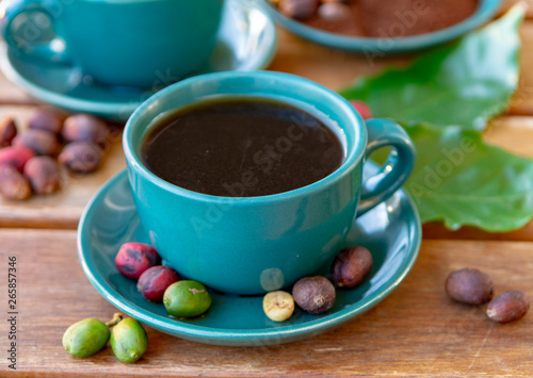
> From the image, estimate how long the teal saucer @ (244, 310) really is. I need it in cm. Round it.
Roughly 12 centimetres.
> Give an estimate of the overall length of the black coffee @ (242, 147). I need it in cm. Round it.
8 centimetres or so.
